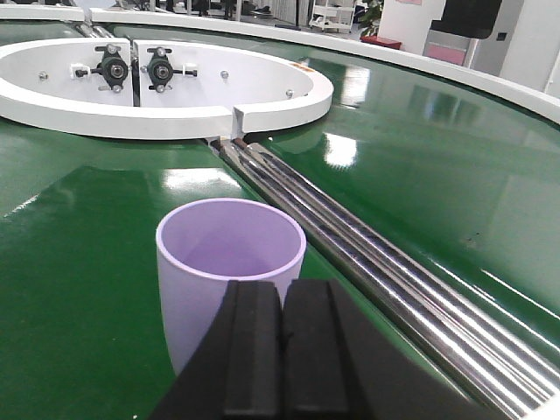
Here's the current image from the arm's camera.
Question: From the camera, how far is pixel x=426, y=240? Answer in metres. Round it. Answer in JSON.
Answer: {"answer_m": 0.45}

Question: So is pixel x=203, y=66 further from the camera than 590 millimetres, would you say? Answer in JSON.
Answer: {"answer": true}

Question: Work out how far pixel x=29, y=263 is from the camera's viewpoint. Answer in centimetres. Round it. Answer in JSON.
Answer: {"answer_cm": 34}

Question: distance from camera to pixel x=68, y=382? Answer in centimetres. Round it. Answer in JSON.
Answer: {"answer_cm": 26}

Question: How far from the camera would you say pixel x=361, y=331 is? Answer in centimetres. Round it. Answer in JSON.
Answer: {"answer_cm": 9}

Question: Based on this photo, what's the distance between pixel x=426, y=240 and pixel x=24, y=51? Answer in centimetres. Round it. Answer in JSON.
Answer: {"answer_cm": 80}

